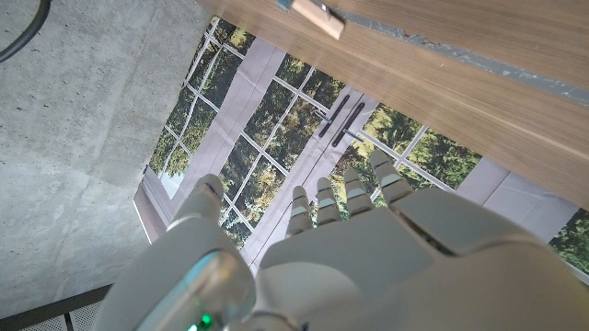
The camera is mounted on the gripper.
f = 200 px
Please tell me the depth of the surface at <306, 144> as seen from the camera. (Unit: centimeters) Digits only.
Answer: 55.8
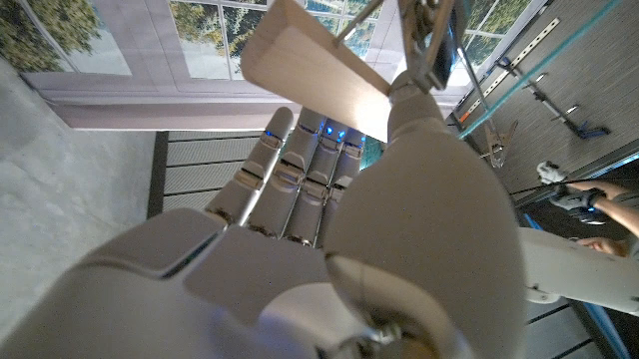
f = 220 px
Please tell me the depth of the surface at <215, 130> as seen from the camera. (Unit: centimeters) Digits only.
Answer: 82.0
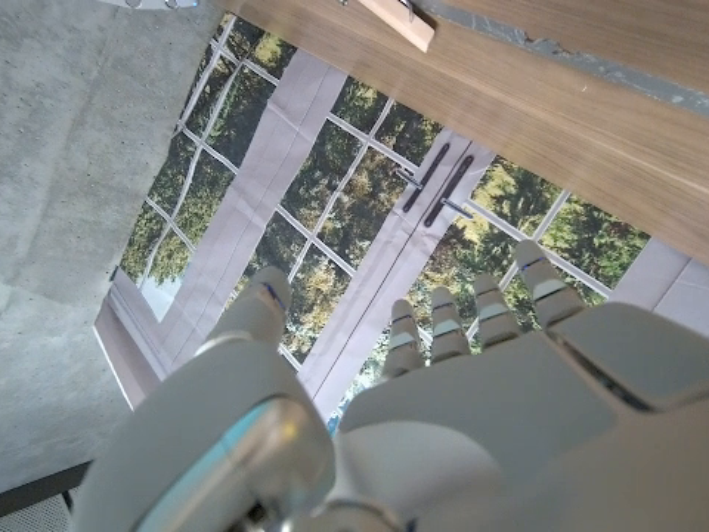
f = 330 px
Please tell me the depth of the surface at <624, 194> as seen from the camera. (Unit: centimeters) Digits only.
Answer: 32.7
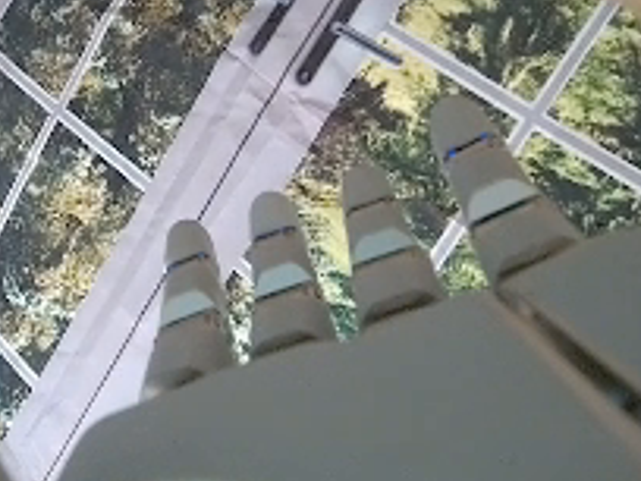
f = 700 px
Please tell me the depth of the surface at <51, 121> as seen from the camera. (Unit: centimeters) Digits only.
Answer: 58.0
